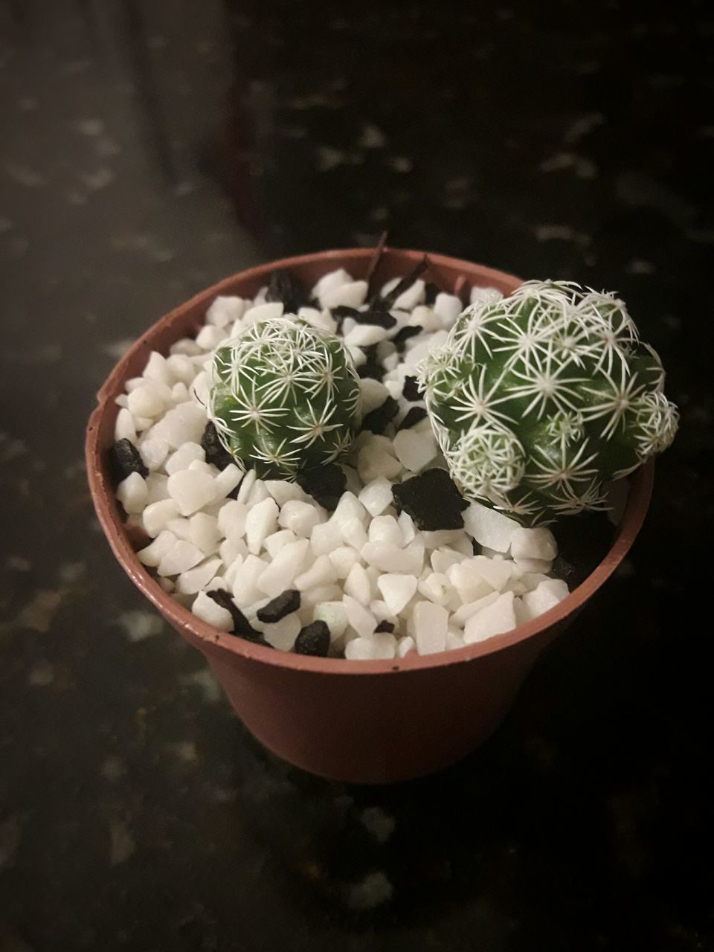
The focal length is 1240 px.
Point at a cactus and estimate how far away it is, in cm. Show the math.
Position in the image: (546, 401)
Endpoints: (431, 422), (663, 376)
Size in the image = √((663 - 431)² + (422 - 376)²) = 237 px
True size ≈ 2.5 cm
Distance = focal length · true size / size in the image = 1240 · 2.5 / 237 = 13.1 cm
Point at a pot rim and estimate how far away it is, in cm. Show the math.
Position in the image: (291, 659)
Endpoints: (85, 442), (599, 587)
Size in the image = √((599 - 85)² + (587 - 442)²) = 534 px
True size ≈ 5.9 cm
Distance = focal length · true size / size in the image = 1240 · 5.9 / 534 = 13.7 cm
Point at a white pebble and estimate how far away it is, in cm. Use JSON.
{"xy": [261, 523], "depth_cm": 14.8}
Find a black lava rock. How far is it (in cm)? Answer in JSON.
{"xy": [431, 500], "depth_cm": 14.7}
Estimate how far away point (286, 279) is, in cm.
17.3
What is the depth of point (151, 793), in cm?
16.4
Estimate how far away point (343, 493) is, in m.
0.15
